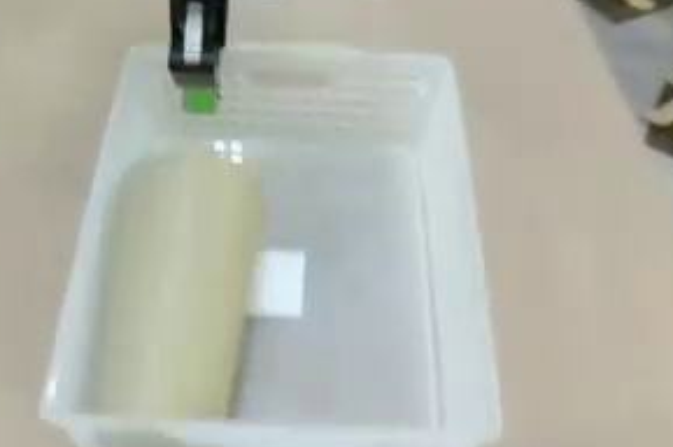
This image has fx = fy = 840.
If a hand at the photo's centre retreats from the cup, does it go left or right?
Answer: right
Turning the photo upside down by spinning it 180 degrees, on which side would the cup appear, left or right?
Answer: right
